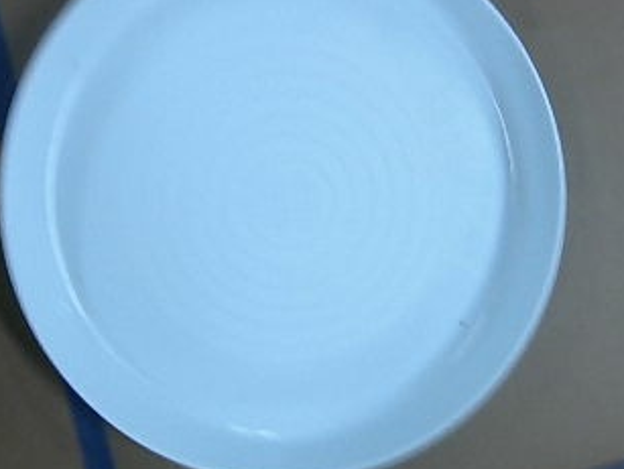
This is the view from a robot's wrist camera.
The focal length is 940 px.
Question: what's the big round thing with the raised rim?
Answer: a plate or shallow dish

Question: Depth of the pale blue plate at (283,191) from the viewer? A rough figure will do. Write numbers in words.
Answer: Thirty-three centimetres

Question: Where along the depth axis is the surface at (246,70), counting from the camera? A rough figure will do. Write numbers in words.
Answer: Thirty-two centimetres

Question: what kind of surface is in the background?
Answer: it's a plain, dull grey-brown surface with some blue strips on it.

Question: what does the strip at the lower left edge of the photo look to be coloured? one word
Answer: blue

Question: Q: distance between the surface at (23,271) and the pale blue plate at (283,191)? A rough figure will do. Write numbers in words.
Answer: Nine centimetres

